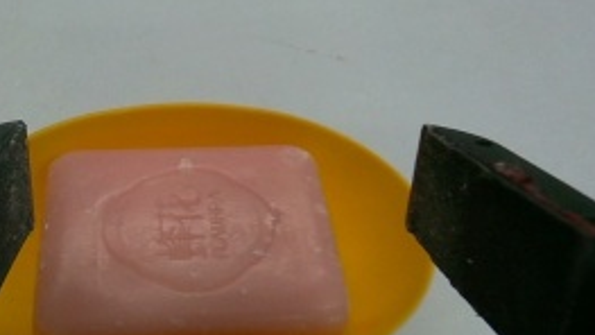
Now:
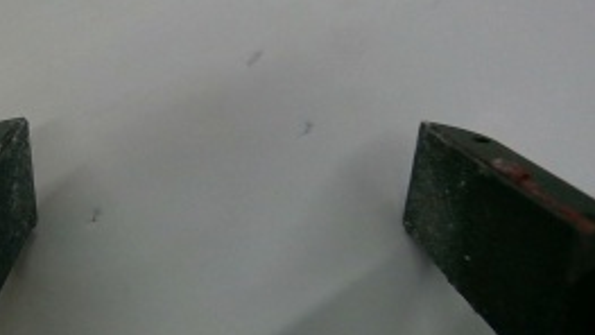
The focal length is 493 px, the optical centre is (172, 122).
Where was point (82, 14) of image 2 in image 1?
hidden
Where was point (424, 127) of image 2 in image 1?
on the gripper
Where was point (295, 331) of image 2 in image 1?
out of view
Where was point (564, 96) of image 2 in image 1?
out of view
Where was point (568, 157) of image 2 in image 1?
out of view
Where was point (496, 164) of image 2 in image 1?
on the gripper
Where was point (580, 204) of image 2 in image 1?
on the gripper
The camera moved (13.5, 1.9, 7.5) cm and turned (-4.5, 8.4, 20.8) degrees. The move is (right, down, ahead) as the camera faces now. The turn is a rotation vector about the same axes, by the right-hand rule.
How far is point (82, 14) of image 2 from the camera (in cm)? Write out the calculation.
In image 1: hidden, so can't triangulate
Estimated depth ≈ 12.8 cm
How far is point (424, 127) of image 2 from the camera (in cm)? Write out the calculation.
In image 1: it moves with the camera, so can't triangulate
Estimated depth ≈ 8.6 cm
